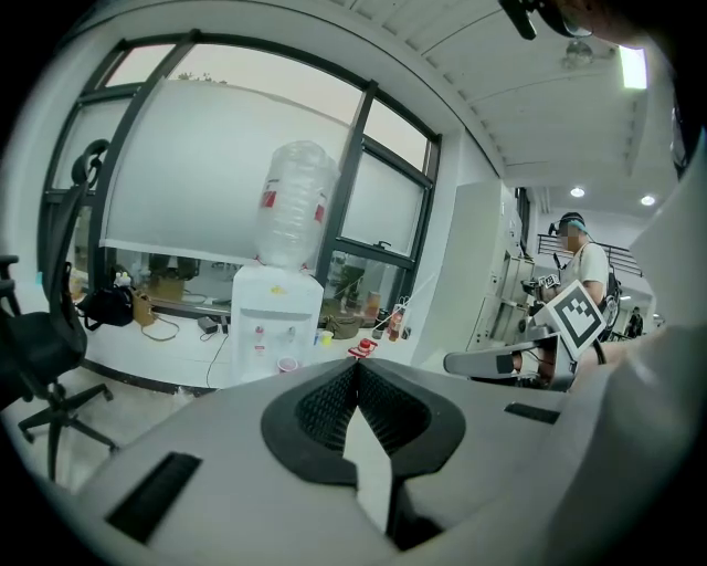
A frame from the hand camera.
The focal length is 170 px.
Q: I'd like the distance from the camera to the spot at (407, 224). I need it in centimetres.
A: 154.3 cm.
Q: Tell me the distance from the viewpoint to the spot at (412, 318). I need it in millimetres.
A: Estimated at 1491 mm.
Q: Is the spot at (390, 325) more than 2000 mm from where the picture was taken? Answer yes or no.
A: no
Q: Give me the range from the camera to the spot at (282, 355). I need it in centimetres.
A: It's 59.6 cm away.
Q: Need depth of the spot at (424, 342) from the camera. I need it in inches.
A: Depth: 54.8 in.
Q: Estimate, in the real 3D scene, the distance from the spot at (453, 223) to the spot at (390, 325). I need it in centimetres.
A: Around 106.0 cm, point to point.
